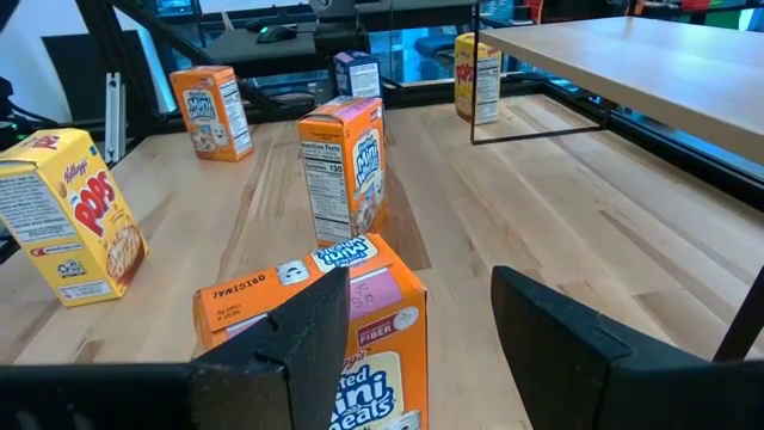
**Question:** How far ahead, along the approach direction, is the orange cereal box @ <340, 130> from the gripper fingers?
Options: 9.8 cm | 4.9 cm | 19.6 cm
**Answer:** 19.6 cm

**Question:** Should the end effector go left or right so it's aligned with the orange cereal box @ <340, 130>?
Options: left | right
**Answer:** left

